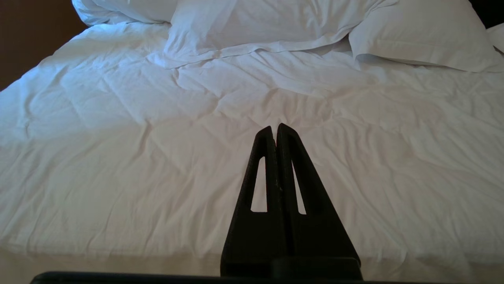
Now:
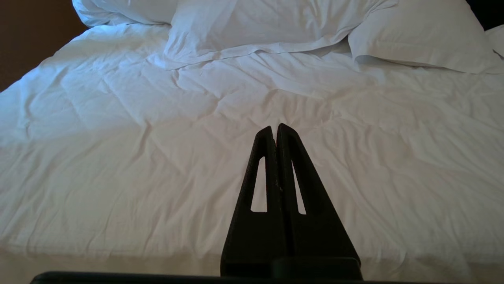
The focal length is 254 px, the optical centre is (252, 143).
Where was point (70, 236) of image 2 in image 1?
[70, 236]
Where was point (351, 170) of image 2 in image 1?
[351, 169]
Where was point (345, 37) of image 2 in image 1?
[346, 35]
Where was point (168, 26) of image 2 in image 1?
[168, 24]
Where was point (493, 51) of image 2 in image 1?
[495, 49]
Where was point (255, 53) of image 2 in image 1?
[255, 51]
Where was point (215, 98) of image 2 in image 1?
[216, 97]
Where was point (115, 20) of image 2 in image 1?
[115, 19]
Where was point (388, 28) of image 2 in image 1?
[388, 26]
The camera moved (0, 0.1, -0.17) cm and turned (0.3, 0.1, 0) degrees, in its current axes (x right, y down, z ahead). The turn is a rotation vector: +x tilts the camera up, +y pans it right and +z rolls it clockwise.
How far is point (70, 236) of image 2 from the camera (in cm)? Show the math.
Same point in image 1: (70, 236)
Lens distortion: small
Without the rotation = (70, 236) rotated by (-0.3, -0.1, 0) degrees = (69, 238)
Disparity in y = 238 − 236 = 2 px, too small to triangulate
Depth by eye ≈ 43.7 cm
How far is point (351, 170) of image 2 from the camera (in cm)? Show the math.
Same point in image 1: (351, 169)
Lens distortion: small
Without the rotation = (351, 169) rotated by (-0.3, -0.1, 0) degrees = (351, 170)
Disparity in x = 351 − 351 = 0 px, too small to triangulate
Depth by eye ≈ 49.5 cm
